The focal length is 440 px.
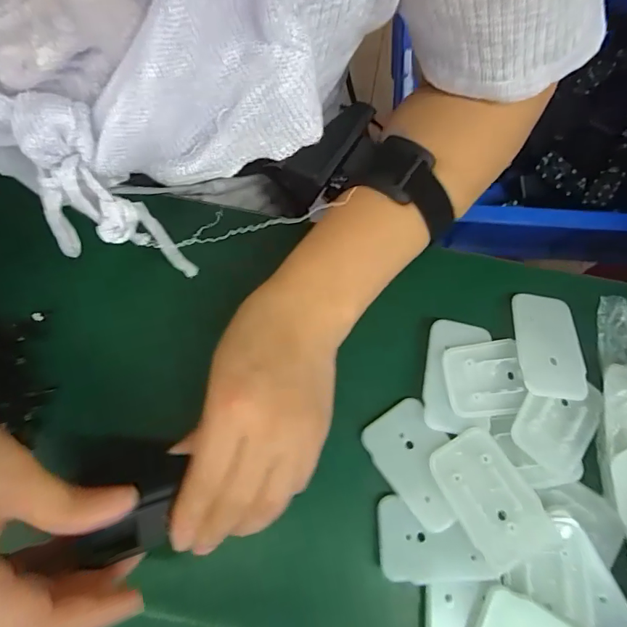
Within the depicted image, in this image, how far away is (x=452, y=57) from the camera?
22.4 cm

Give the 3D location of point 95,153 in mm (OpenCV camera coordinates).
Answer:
(-82, -60, 166)

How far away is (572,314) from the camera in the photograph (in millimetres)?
288

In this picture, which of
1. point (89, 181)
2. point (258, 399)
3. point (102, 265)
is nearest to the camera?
point (89, 181)

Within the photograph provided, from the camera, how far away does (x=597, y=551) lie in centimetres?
24.1

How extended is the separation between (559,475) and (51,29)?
0.315 m

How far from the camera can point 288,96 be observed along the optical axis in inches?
6.33

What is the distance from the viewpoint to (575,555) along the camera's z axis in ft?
0.783

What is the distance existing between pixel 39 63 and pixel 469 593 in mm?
308

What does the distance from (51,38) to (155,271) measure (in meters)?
0.182

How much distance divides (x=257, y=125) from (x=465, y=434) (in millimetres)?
203

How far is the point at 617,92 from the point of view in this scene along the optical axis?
1.829 ft

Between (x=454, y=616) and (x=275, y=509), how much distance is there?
11.8 centimetres

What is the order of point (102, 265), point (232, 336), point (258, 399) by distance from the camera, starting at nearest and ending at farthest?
point (258, 399) < point (232, 336) < point (102, 265)

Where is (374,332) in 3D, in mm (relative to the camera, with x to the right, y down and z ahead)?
(39, 12, 283)

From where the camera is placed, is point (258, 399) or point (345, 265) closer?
point (258, 399)

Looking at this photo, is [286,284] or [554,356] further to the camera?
[554,356]

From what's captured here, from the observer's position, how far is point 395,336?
0.920 ft

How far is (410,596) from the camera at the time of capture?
247 millimetres

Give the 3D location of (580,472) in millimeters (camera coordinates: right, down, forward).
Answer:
(157, 93, 258)

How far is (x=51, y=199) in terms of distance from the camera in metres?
0.175

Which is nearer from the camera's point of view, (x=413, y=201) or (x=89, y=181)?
(x=89, y=181)

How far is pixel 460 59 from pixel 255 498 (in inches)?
9.39
